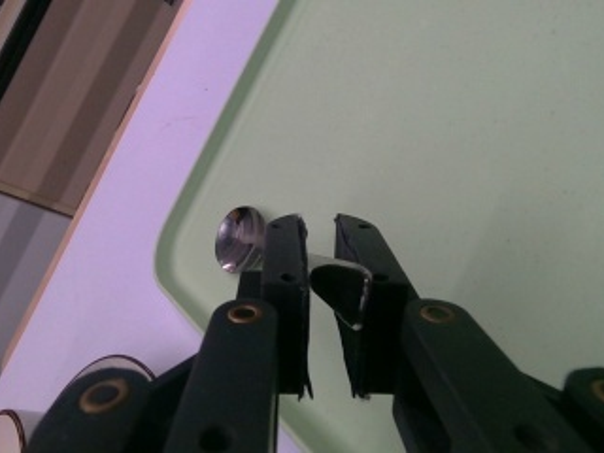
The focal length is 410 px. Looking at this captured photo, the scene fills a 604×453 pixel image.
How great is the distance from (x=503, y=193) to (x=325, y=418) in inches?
3.97

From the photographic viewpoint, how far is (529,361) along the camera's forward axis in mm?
119

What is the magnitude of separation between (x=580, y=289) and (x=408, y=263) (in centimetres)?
5.2

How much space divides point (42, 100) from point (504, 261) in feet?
4.488

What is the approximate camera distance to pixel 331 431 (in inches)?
5.80

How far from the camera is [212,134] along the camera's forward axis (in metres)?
0.262

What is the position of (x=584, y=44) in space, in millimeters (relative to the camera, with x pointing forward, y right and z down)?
(141, 93, -60)

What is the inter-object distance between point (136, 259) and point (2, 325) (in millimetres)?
1248

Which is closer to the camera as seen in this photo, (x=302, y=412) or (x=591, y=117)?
(x=591, y=117)

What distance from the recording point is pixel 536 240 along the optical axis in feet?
0.422

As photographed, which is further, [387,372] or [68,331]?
[68,331]

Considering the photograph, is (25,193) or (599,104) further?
(25,193)

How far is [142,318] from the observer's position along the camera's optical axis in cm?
26.1

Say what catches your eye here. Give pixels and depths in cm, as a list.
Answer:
- spoon bowl (240, 236): 20.6 cm
- handle (338, 284): 8.8 cm

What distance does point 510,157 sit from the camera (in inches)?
5.63

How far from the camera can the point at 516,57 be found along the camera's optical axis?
6.08 inches

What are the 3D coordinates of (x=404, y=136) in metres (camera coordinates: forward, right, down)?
(0.175, 0.043, -0.038)

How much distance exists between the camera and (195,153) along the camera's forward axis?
0.958 ft
